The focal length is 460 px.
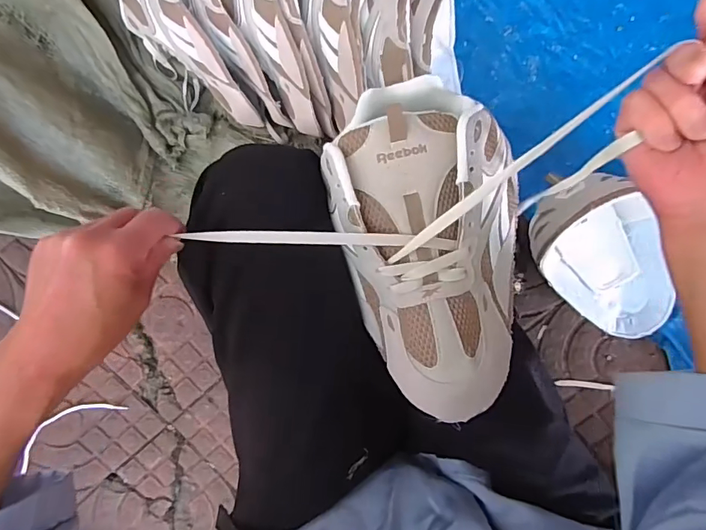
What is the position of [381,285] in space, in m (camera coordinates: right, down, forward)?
(0.020, 0.015, 0.330)

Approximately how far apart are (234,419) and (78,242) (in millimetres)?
206

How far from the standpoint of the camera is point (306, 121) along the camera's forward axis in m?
0.609

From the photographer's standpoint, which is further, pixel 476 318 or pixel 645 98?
pixel 476 318

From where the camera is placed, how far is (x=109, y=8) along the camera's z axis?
61.7 cm

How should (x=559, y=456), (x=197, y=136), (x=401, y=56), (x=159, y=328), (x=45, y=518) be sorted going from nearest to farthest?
(x=45, y=518)
(x=559, y=456)
(x=401, y=56)
(x=197, y=136)
(x=159, y=328)

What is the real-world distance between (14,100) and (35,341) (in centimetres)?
45.4

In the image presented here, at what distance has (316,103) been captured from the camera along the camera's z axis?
59.0 centimetres

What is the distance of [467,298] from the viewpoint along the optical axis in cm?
33.1

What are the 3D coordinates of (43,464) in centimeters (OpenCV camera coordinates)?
(-51.2, 32.9, 74.3)

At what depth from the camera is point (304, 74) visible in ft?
1.870

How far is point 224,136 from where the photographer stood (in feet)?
2.185

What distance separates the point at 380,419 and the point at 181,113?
1.677 ft

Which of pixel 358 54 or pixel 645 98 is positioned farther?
pixel 358 54

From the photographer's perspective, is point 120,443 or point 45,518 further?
point 120,443

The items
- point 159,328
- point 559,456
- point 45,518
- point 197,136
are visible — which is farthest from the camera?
point 159,328

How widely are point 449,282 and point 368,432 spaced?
0.511 feet

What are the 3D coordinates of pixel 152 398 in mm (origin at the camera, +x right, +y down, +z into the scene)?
(-333, 221, 756)

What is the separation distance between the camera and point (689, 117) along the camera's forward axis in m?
0.249

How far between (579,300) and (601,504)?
0.342m

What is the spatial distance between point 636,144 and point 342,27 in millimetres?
371

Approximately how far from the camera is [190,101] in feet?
2.145

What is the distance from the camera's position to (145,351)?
74.3 centimetres
